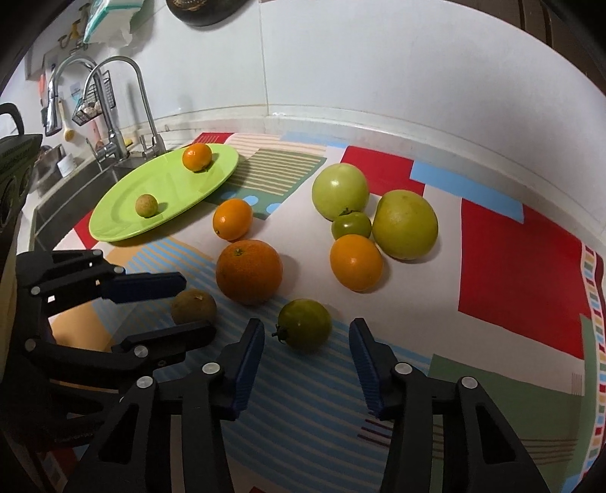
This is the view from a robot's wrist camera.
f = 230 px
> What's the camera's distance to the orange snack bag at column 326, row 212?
not found
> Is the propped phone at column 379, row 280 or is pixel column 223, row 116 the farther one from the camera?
not in frame
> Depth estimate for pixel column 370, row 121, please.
0.259 m
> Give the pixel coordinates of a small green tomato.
column 303, row 328
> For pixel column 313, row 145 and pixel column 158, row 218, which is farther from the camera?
pixel column 313, row 145
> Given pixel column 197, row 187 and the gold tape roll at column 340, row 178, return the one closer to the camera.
not in the image
